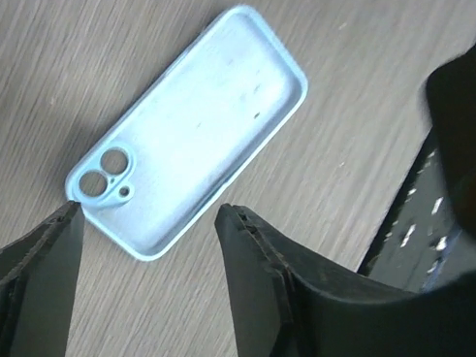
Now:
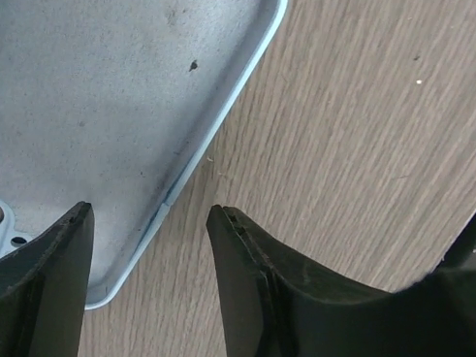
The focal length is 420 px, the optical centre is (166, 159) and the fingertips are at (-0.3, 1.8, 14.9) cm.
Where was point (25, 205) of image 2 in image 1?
[142, 166]
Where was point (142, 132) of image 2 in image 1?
[222, 142]
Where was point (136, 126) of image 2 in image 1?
[222, 136]
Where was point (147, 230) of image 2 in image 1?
[200, 209]
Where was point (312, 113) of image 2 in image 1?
[296, 164]
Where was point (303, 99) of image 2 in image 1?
[294, 154]
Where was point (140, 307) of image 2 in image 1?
[162, 284]
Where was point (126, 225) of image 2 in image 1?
[190, 201]
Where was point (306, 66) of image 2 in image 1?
[299, 137]
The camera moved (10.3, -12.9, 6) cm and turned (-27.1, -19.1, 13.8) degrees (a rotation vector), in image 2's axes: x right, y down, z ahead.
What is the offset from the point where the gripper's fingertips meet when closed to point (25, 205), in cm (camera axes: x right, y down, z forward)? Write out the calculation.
Same point in image 1: (142, 166)
Lens distortion: small
Without the rotation = (142, 166) rotated by (27.1, 19.1, -13.8) degrees = (268, -63)
Parallax in y = -63 - 205 = -268 px
Pixels from centre = -63 - 159 = -222 px
Depth = (focal length * move down - pixels from centre * move ahead) / parallax = (420 * (-12.9) - (-222) * 6) / (-268) = (-5418 - (-1332)) / (-268) = -4086 / (-268) = 15.2 cm
Right of the camera = (x - centre x) * depth / focal length = (25 - 166) * 15.2 / 420 = -5.1 cm
Down from the camera = (y - centre y) * depth / focal length = (205 - 159) * 15.2 / 420 = 1.7 cm
Offset = (right, down, depth) - fingertips = (-5.1, 1.7, 15.2) - (-0.3, 1.8, 14.9) = (-4.8, -0.1, 0.3) cm
If I closed now, would that point be between the fingertips? maybe
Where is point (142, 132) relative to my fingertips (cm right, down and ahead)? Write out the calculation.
Same point in image 1: (222, 142)
Lens distortion: small
Without the rotation = (222, 142) rotated by (27.1, 19.1, -13.8) degrees = (366, -133)
Parallax in y = -133 - 132 = -265 px
Pixels from centre = -133 - 159 = -292 px
Depth = (focal length * move down - pixels from centre * move ahead) / parallax = (420 * (-12.9) - (-292) * 6) / (-265) = (-5418 - (-1752)) / (-265) = -3666 / (-265) = 13.8 cm
Right of the camera = (x - centre x) * depth / focal length = (142 - 166) * 13.8 / 420 = -0.8 cm
Down from the camera = (y - centre y) * depth / focal length = (132 - 159) * 13.8 / 420 = -0.9 cm
Offset = (right, down, depth) - fingertips = (-0.8, -0.9, 13.8) - (-0.3, 1.8, 14.9) = (-0.5, -2.7, -1.1) cm
If I closed now, would that point be between the fingertips? no
